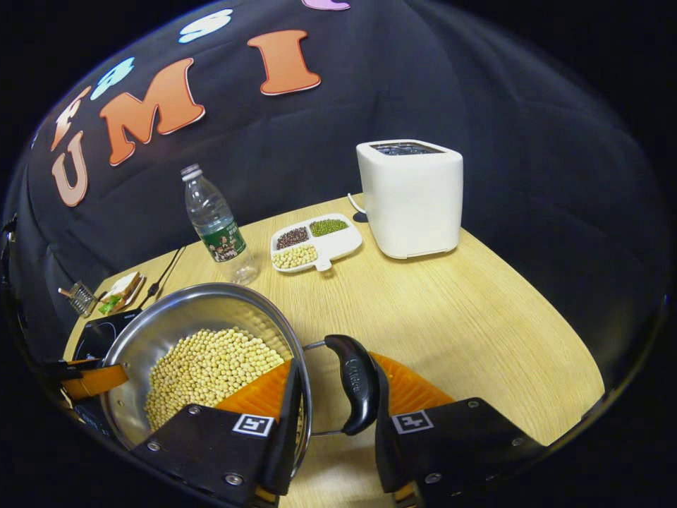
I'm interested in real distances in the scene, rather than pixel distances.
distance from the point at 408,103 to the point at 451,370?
71.6 cm
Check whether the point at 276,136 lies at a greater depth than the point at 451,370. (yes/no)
yes
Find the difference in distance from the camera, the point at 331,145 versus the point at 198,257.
9.8 cm
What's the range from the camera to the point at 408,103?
49.9 cm
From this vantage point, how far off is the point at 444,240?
28.3 cm
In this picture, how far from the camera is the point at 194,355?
18.3 cm
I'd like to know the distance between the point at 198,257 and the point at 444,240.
50.4 cm
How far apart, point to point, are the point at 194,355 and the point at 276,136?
57.3 cm
